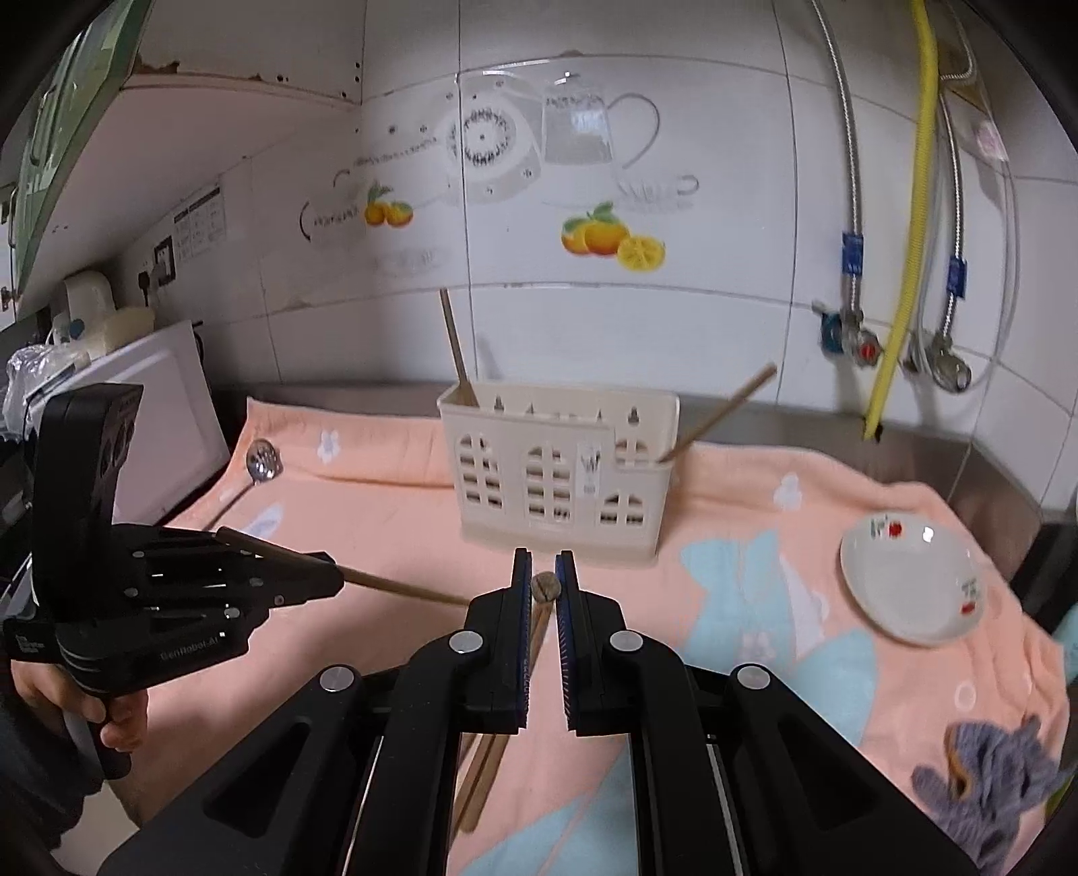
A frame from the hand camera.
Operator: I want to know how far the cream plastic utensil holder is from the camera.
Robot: 32.4 centimeters
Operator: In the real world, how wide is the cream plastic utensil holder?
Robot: 18.5 centimeters
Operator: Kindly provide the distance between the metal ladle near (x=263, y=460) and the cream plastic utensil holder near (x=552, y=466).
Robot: 44.1 centimeters
